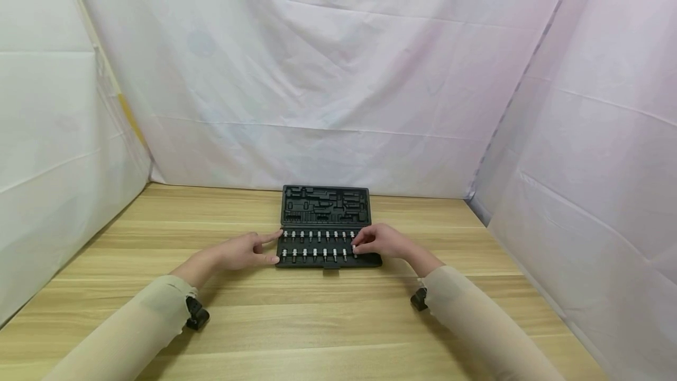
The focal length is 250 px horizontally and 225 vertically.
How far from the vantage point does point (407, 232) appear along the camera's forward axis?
683mm

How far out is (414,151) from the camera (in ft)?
2.415

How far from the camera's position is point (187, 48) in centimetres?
52.6

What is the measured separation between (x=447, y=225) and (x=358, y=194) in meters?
0.283

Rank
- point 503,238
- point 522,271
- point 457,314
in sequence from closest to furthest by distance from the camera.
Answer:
point 457,314
point 522,271
point 503,238

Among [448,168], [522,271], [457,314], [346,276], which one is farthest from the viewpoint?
[448,168]

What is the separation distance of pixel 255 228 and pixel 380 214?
0.360m

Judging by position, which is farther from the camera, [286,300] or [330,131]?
[330,131]

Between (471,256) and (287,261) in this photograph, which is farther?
(471,256)

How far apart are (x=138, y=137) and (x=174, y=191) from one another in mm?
170

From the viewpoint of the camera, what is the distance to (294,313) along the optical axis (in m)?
0.456

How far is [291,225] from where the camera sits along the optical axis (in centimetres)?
62.1

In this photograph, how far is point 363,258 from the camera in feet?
1.869

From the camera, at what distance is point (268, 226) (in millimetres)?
615

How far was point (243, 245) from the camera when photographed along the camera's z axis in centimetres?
48.0

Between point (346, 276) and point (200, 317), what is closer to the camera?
point (200, 317)

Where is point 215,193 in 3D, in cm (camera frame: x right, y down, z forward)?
(-34.7, 1.3, 70.0)

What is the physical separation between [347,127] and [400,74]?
197 mm

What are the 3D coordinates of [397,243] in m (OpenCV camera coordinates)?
(0.120, 0.120, 0.490)

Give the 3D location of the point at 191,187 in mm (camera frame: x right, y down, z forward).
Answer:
(-421, -5, 708)

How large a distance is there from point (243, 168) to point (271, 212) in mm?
165

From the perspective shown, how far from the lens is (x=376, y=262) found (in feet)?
1.847

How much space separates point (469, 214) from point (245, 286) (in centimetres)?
68.3
